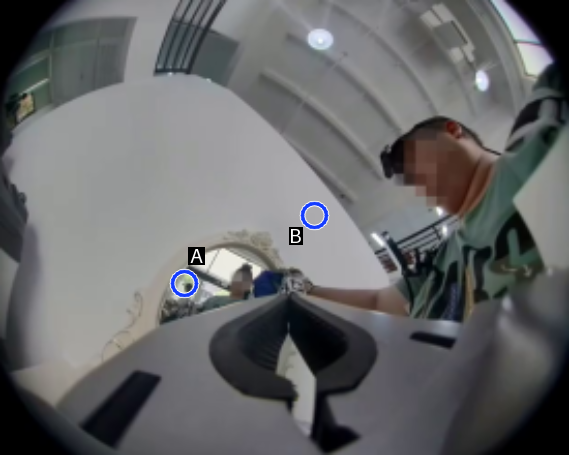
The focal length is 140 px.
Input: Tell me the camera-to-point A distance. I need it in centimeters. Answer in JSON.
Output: {"answer_cm": 41.0}
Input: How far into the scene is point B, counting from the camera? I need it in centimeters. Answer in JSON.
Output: {"answer_cm": 107.8}
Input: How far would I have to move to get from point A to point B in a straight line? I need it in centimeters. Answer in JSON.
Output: {"answer_cm": 94.1}
